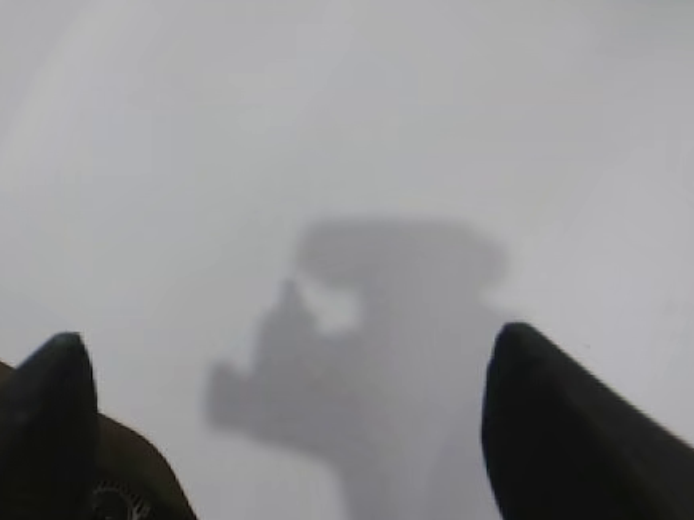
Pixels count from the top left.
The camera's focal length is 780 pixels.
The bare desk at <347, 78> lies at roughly 0.37 m from the camera.
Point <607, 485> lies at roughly 0.08 m from the camera.
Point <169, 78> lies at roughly 0.37 m from the camera.
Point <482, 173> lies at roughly 0.35 m from the camera.
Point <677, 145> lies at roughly 0.35 m from the camera.
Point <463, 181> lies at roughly 0.35 m from the camera.
